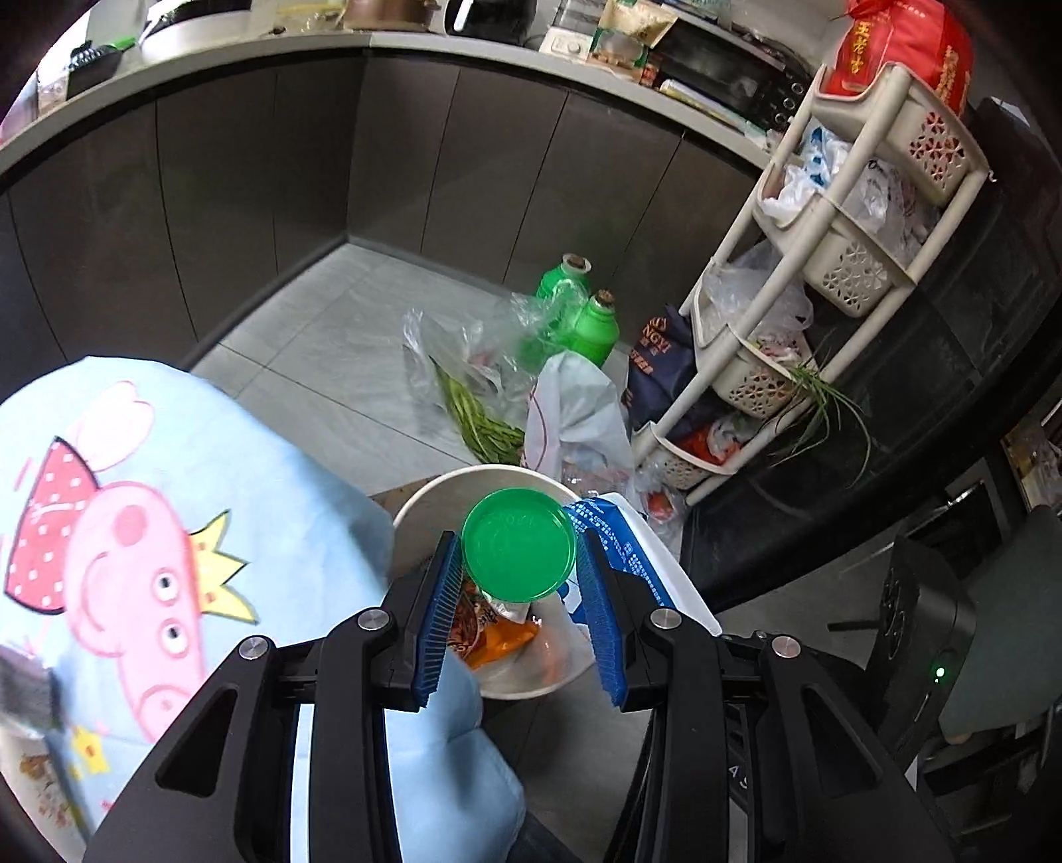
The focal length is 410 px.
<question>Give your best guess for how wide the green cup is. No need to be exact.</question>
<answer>4 cm</answer>
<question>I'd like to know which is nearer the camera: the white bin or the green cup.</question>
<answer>the green cup</answer>
